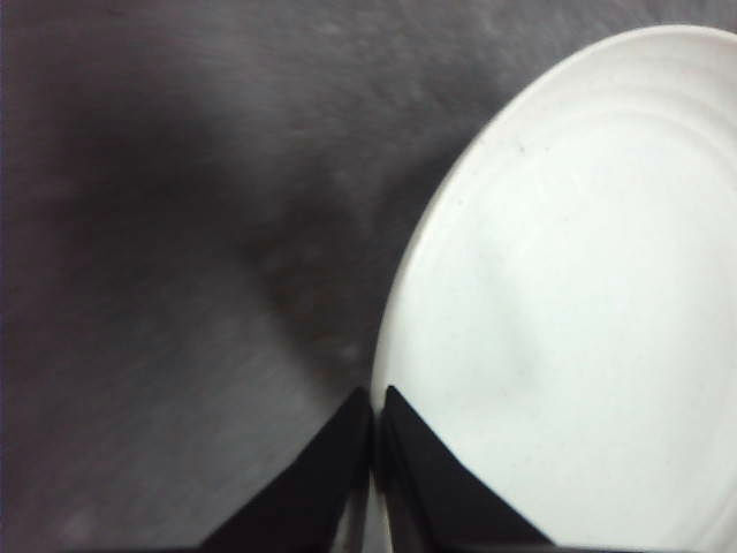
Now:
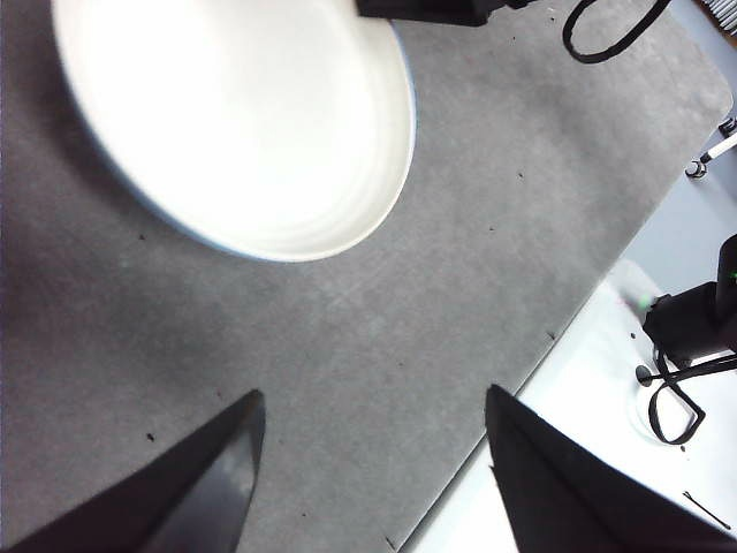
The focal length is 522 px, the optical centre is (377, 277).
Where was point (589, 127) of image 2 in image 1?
out of view
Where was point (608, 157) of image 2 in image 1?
out of view
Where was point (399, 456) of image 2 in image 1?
out of view
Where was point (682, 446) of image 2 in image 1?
out of view
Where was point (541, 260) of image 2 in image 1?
out of view
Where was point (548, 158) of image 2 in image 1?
out of view
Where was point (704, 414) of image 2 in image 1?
out of view
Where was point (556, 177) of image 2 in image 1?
out of view
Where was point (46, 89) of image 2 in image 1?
[210, 255]
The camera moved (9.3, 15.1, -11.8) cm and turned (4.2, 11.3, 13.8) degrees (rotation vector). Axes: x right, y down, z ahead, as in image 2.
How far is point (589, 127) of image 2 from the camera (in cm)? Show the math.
Match in image 1: out of view, so can't triangulate
Depth ≈ 58.8 cm
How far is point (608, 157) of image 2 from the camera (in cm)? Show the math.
Match in image 1: out of view, so can't triangulate
Depth ≈ 58.3 cm
